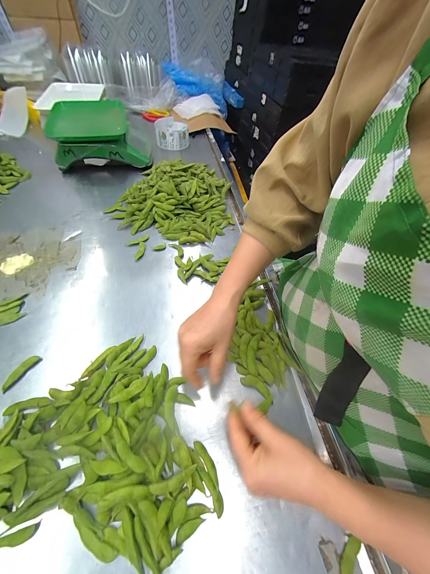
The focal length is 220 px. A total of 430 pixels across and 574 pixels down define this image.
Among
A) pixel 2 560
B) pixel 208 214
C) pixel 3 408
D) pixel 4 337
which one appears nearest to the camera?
pixel 2 560

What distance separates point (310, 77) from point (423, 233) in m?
0.964

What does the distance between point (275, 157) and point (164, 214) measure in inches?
14.24

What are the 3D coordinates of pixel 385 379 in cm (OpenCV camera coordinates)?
(13.4, 7.2, 17.2)

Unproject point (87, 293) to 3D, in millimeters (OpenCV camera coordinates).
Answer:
(-257, 13, 444)

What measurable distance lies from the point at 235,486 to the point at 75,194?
2.562 feet

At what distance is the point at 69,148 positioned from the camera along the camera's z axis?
636mm

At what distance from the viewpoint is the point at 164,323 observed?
42.5 centimetres

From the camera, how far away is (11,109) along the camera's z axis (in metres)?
0.840

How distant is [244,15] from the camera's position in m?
0.947

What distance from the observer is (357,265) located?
16.0 centimetres

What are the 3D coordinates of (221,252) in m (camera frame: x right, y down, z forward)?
(0.017, -0.085, 0.542)

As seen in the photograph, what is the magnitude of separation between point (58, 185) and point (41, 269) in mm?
362

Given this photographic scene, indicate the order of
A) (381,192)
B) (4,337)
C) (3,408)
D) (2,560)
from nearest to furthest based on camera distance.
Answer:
(381,192) → (2,560) → (3,408) → (4,337)

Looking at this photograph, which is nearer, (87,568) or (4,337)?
(87,568)

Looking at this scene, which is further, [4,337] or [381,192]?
[4,337]

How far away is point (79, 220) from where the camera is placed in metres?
0.578

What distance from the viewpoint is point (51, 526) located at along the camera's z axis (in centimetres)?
26.0

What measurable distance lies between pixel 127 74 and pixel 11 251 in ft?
2.968

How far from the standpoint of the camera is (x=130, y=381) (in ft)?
1.111

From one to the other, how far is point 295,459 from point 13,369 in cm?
42.4

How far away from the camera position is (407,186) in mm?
124

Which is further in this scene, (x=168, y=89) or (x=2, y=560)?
(x=168, y=89)
